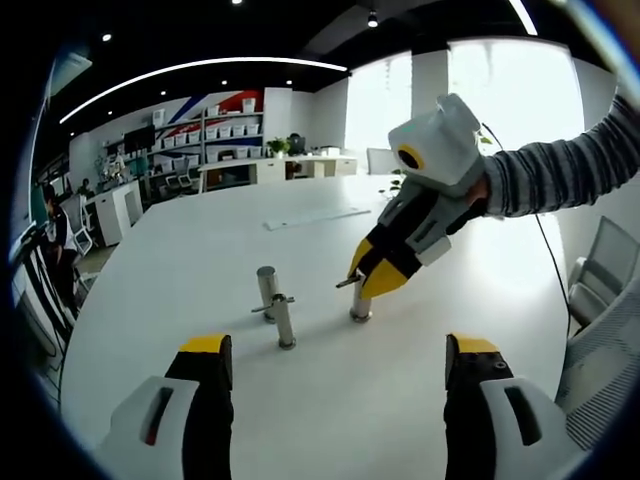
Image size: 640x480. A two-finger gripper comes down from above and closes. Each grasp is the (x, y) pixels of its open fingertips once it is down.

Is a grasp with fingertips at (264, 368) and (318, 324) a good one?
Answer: No

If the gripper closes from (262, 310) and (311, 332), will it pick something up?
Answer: Yes

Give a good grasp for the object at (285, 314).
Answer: [[266, 325], [304, 317]]

